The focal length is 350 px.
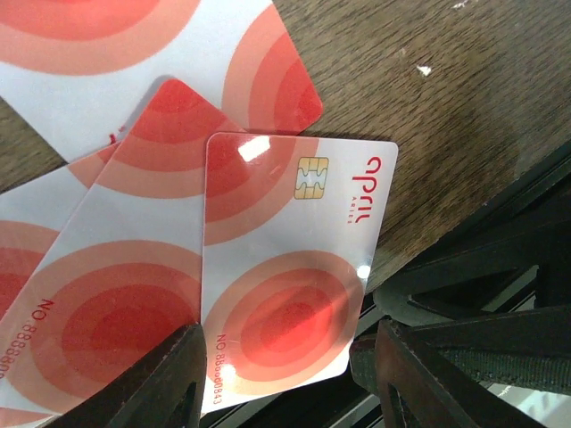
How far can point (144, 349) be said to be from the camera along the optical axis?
9.0 centimetres

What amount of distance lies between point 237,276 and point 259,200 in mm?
22

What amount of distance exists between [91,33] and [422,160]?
0.090m

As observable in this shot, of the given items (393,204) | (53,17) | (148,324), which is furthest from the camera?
(393,204)

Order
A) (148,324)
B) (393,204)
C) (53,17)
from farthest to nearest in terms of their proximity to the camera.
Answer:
1. (393,204)
2. (148,324)
3. (53,17)

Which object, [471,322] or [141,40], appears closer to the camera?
[141,40]

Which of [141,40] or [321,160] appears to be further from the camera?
[321,160]

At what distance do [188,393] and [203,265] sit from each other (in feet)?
0.100

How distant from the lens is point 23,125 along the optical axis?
0.064 meters

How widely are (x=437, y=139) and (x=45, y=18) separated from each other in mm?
100

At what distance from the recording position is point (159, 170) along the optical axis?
7.7 centimetres

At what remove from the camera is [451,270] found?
0.411 ft

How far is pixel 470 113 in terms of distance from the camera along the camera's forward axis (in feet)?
0.355

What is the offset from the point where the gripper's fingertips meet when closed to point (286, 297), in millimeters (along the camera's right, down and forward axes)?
(-1, -11, 7)

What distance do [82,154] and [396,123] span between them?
7.9cm

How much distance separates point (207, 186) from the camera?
0.268 feet

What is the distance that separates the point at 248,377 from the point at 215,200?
0.195 feet

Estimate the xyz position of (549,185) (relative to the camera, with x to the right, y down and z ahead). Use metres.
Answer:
(0.117, -0.014, 0.156)

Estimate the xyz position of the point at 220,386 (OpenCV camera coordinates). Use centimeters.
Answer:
(-2.1, 5.1, 10.5)

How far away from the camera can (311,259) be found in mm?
101

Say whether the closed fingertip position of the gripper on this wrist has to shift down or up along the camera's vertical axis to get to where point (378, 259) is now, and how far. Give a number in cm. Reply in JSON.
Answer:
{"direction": "up", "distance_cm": 2.1}

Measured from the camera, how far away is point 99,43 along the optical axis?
64 mm

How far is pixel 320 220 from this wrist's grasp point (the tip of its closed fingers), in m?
0.035

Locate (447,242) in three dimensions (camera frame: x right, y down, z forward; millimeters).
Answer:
(60, 10, 133)

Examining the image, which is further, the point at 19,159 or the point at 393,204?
the point at 393,204

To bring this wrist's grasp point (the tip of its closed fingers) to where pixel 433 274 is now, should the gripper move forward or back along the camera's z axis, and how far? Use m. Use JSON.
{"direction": "forward", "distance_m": 0.033}

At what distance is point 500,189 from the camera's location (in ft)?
0.413
